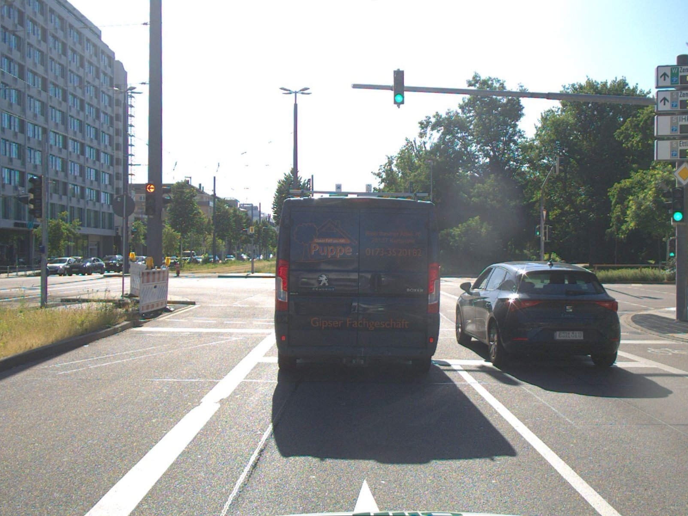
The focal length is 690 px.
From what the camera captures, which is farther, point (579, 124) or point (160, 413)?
point (579, 124)

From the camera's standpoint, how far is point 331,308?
8332 millimetres

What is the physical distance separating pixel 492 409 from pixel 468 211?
53398mm

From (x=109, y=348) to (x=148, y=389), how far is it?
12.4 ft

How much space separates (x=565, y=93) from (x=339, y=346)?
11.5 m

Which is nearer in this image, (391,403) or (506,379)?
(391,403)

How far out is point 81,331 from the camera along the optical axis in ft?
39.9

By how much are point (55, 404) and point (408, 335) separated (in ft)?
12.7

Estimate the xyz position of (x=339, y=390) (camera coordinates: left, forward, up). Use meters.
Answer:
(0.05, 7.97, -1.44)

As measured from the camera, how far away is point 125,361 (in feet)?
32.2

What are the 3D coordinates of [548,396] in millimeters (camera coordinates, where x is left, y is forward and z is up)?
(-2260, 7595, -1458)

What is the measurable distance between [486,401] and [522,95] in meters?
11.7

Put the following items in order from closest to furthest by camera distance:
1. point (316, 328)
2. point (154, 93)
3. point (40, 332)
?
point (316, 328) → point (40, 332) → point (154, 93)

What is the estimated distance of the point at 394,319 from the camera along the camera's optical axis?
822 cm

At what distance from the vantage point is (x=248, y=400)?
24.1 feet

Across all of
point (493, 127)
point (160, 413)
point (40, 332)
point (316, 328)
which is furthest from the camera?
point (493, 127)

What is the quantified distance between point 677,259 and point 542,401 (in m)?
32.7

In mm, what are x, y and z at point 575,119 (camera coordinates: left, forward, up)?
(-23033, 68113, 13114)

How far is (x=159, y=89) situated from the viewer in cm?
1845

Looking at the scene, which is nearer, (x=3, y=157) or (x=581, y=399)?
(x=581, y=399)

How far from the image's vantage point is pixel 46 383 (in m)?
8.13

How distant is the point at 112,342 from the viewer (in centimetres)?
1209

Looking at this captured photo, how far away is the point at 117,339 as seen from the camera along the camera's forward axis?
12.5 meters
